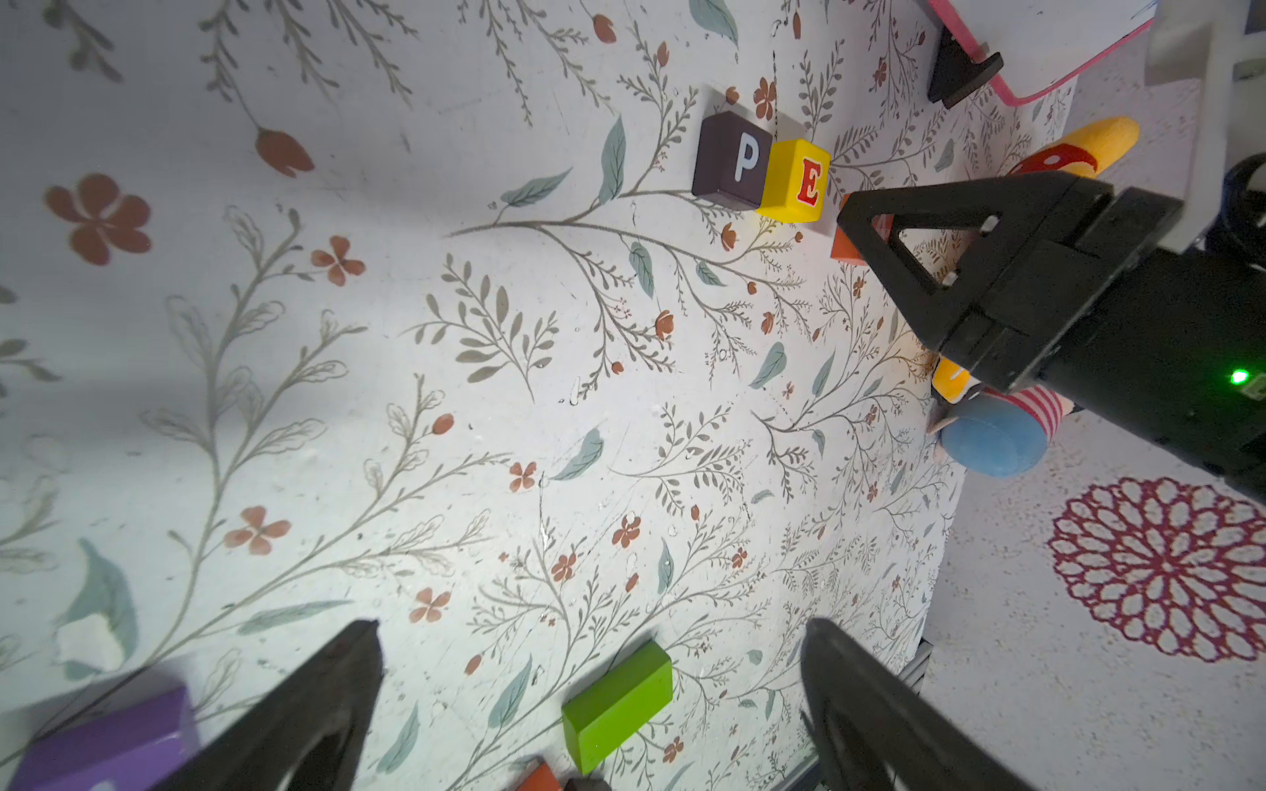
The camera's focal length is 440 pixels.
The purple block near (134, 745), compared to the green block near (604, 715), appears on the left side in the image.
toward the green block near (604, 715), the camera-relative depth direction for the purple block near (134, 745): farther
